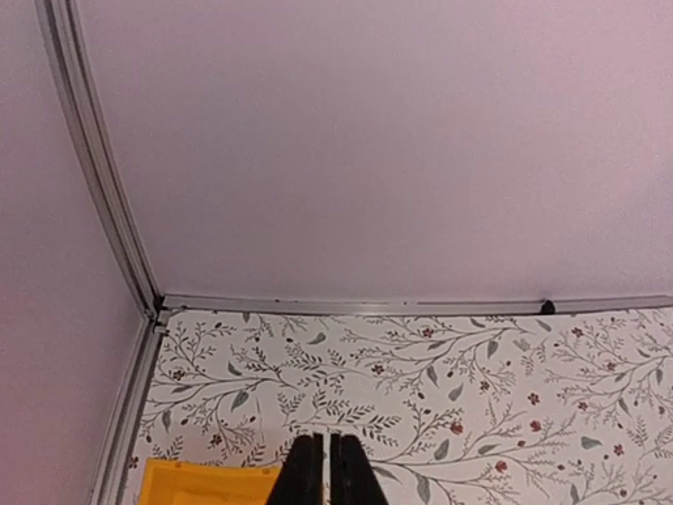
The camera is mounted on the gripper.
- Find the depth of the spot at 226,241. A rough figure will do.
- 577 millimeters
- The spot at 252,427: less than 1000 millimeters from camera? Reply YES or NO.
- YES
- Which one's nearer, the spot at 590,421 or the spot at 55,493?
- the spot at 55,493
- How far into the scene is the spot at 59,151, counting from the camera? A rough figure will do.
- 406 millimeters
- How far back from the lens is the spot at 639,93? A rough figure will do.
- 411 millimeters
- So is the spot at 194,81 further from the camera than 1000 millimeters, would you say? Reply YES or NO.
- NO
- Report the point-to-point distance between the spot at 590,421 and the spot at 252,427. A rough figure will do.
- 435 millimeters
